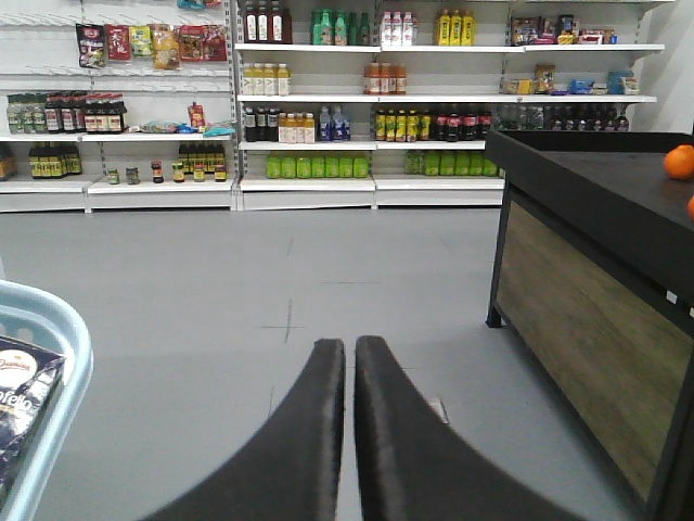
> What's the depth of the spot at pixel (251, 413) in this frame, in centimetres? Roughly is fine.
approximately 161 cm
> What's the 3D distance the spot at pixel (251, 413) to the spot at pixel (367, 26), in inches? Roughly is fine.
approximately 109 in
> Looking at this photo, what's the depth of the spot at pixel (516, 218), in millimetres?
approximately 1813 mm
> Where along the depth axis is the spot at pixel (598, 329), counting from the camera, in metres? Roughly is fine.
approximately 1.31 m
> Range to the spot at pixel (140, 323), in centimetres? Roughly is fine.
approximately 211 cm
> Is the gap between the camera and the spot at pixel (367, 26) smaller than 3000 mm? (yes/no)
no
